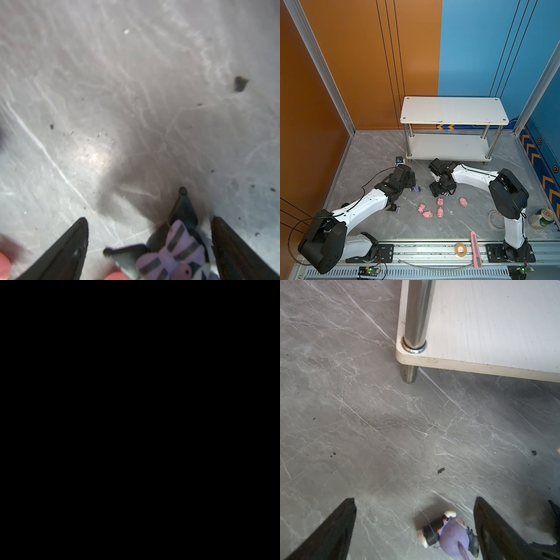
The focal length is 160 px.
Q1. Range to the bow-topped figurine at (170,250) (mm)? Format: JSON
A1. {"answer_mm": 78}

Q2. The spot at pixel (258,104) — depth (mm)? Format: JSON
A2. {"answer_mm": 75}

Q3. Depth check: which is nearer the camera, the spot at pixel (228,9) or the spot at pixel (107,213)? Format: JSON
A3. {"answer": "spot at pixel (228,9)"}

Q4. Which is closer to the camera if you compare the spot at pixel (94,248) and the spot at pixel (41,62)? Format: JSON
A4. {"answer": "spot at pixel (41,62)"}

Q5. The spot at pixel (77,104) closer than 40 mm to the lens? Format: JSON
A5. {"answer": false}

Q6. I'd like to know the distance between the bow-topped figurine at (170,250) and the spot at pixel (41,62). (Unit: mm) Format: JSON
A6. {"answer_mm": 114}

